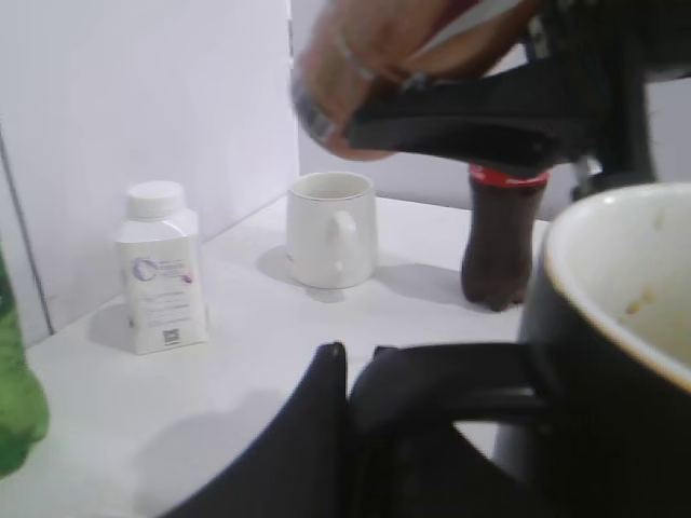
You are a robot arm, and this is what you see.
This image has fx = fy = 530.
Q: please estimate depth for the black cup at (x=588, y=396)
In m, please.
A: 0.074 m.
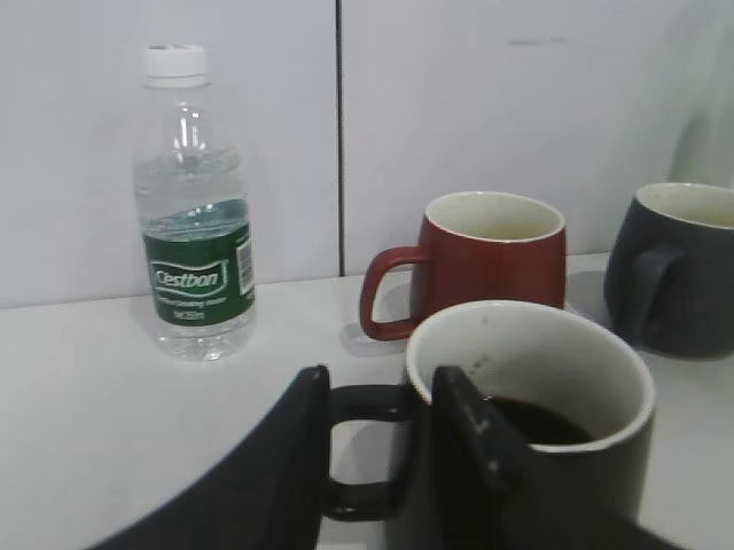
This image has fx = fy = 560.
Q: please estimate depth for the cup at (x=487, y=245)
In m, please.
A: 0.290 m.
